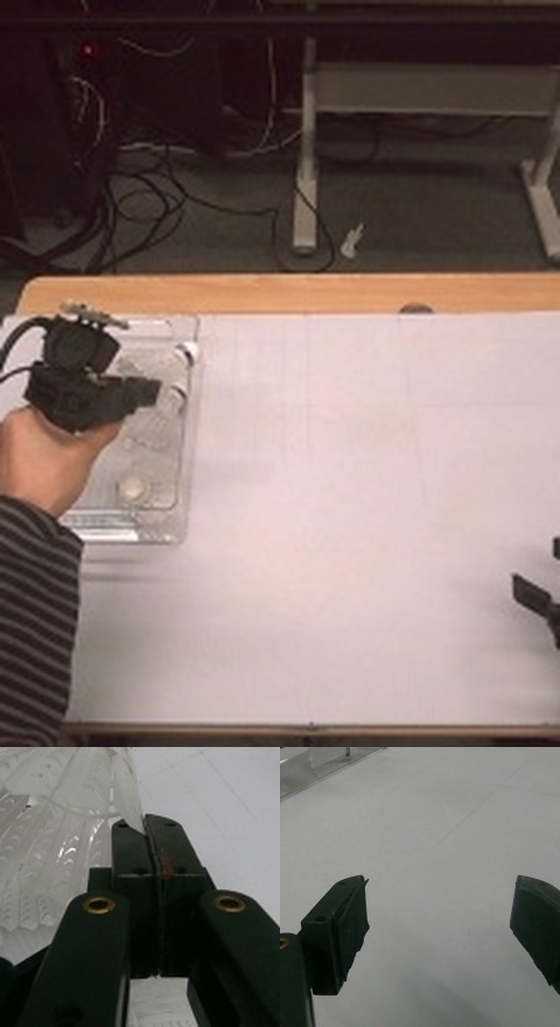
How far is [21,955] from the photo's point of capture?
22.2 cm

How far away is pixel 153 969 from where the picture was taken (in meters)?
0.091

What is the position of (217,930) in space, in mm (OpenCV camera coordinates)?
(15, 8, 73)

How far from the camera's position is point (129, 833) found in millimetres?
112

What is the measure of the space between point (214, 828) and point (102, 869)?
0.622 feet

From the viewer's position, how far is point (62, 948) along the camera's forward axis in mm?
66

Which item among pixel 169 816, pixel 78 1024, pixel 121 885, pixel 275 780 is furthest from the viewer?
pixel 275 780

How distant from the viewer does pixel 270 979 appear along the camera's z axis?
0.060 m

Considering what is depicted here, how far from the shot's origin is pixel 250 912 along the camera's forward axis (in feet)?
0.257

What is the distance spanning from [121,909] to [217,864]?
7.73 inches

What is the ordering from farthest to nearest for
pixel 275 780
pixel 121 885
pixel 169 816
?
1. pixel 275 780
2. pixel 169 816
3. pixel 121 885

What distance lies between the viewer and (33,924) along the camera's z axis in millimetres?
226

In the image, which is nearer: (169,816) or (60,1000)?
(60,1000)

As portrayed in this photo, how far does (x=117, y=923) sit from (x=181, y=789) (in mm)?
223

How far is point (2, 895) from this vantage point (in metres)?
0.219

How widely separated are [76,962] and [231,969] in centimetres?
2.7

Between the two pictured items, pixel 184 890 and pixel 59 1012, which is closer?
pixel 59 1012

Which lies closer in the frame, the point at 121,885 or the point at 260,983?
the point at 260,983

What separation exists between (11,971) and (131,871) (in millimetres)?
38

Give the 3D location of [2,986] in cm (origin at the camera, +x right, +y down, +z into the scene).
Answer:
(-2.2, 1.6, 6.0)

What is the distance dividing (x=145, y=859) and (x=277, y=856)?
0.206 metres

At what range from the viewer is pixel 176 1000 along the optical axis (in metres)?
0.189

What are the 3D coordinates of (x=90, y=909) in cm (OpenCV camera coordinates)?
(-1.1, 0.5, 7.9)
